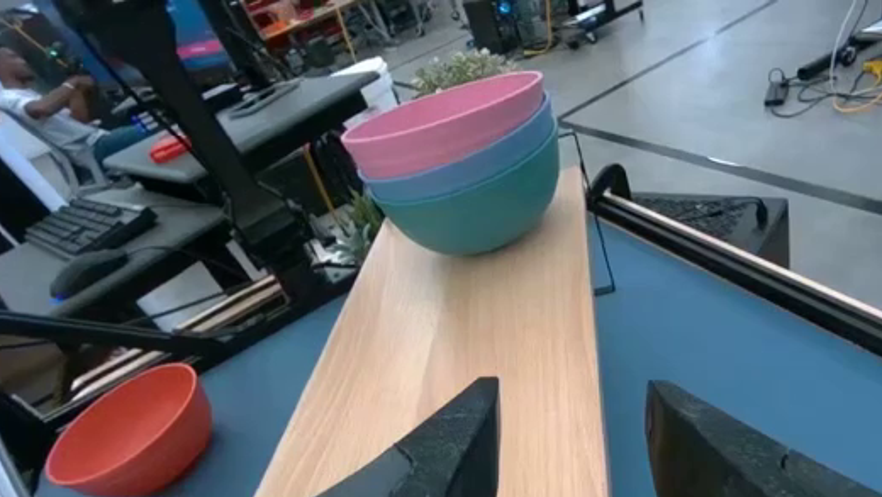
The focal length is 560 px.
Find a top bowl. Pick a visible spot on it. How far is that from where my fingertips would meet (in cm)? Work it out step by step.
Where the fingertips would meet: at (578, 405), depth ≈ 10.9 cm
Top bowl: at (443, 126), depth ≈ 34.5 cm
Ahead = object depth − fingertip depth = 34.5 − 10.9 = 23.6 cm
Right of the fingertips ≈ -6.1 cm
Down from the fingertips ≈ -13.4 cm
Straight-line distance = √(ahead² + right² + down²) = √(23.6² + (-6.1)² + (-13.4)²) = 27.8 cm
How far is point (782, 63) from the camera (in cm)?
325.3
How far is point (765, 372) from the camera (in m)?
0.466
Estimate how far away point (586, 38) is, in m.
4.878
